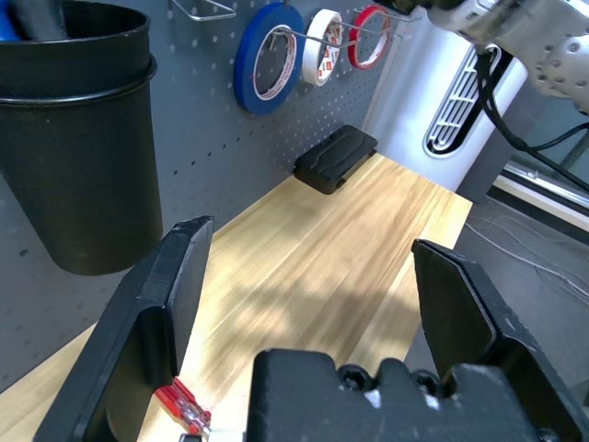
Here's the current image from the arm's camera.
**Can you tell how far point (339, 340) is from the camera?**
Around 0.42 m.

**Is point (538, 198) at less than 1.4 m from the camera? (yes/no)**
No.

**Which is farther away in this picture, point (121, 102) or point (422, 64)?**
Point (422, 64).

**Compare the depth of point (278, 358) and point (393, 320). Which is farther?**
Point (393, 320).

**What's the distance from my viewpoint to point (582, 311)?**
Around 1.40 m.

